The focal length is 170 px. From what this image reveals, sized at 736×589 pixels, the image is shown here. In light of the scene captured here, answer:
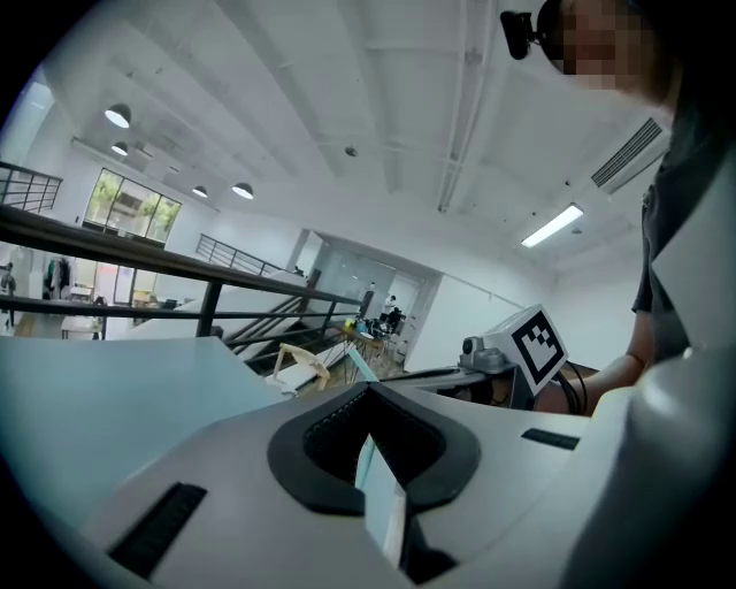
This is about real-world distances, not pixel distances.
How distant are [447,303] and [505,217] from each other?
6.583ft

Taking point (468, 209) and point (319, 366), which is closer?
point (319, 366)

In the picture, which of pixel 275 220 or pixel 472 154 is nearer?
pixel 472 154

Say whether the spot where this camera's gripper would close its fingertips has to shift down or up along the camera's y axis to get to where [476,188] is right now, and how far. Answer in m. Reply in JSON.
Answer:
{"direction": "up", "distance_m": 1.875}

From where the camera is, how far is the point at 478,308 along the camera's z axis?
3062 mm

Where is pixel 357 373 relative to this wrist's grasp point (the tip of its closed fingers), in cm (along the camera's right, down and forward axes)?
(-16.8, 116.2, 244.0)

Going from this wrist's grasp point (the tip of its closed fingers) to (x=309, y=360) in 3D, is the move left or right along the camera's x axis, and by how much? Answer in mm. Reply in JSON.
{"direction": "left", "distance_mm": 360}

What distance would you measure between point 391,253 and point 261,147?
13.186 ft

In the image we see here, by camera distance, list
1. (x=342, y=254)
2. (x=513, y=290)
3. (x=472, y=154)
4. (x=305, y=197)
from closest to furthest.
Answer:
1. (x=472, y=154)
2. (x=513, y=290)
3. (x=305, y=197)
4. (x=342, y=254)

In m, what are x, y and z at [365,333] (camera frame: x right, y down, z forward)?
(-0.028, 0.457, 2.041)

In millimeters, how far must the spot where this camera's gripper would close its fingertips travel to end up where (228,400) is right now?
520

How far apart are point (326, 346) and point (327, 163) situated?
150.30 inches

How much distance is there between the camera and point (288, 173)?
3811mm

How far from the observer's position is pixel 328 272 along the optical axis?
545.4cm

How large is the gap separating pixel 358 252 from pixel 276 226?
245.6 cm

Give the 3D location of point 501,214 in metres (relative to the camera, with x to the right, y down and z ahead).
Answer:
(2.509, -1.502, 2.600)

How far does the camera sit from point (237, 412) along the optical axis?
34.0cm

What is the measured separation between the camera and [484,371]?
13.5cm

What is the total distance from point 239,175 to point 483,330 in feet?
25.088

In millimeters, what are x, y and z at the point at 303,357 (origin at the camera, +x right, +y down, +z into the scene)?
(-400, 389, 1011)

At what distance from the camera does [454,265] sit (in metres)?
3.218

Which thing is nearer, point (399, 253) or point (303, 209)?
point (399, 253)

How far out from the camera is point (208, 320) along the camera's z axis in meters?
0.648

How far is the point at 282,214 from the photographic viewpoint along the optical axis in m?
4.323

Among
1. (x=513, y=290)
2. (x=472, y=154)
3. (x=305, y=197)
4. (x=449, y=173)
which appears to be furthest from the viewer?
(x=305, y=197)

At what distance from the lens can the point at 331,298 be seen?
6.430 feet

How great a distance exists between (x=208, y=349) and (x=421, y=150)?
3388mm
